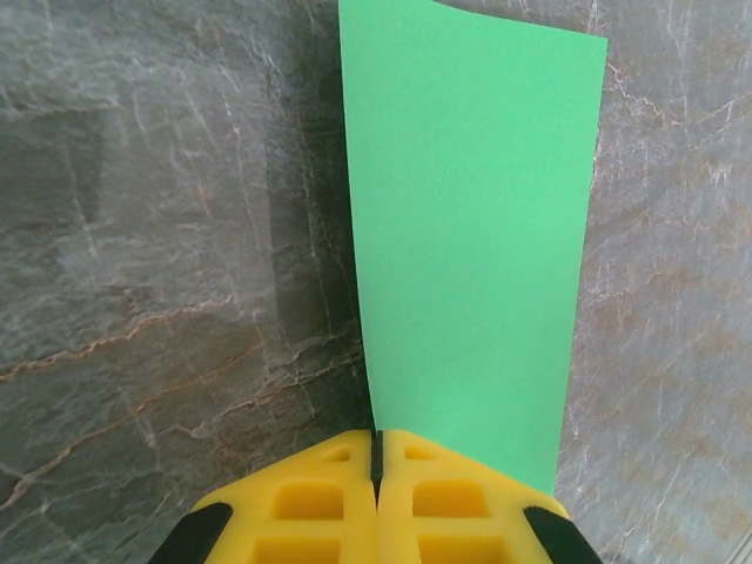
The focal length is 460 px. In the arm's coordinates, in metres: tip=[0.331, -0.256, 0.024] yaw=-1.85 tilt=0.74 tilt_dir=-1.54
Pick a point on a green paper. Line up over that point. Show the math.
Green paper: at (471, 108)
Going straight down, the gripper lands at: (339, 429)
Gap right in the image ≈ 0.038 m
Gap up in the image ≈ 0.069 m
Image right, in the arm's axes = (cos(yaw), sin(yaw)) = (cos(-1.85), sin(-1.85)) = (-0.276, -0.961)
Image up, in the arm's axes = (-sin(yaw), cos(yaw)) = (0.961, -0.276)
Move = gap right * image right + gap up * image up = 0.038 * (-0.276, -0.961) + 0.069 * (0.961, -0.276) = (0.056, -0.056) m
Target = tip + move = (0.331, -0.256) + (0.056, -0.056) = (0.387, -0.312) m
Distance to move = sqrt(0.056^2 + (-0.056)^2) = 0.079 m
Lined up to begin with (within 0.02 m)? 0.079 >= 0.02, so no
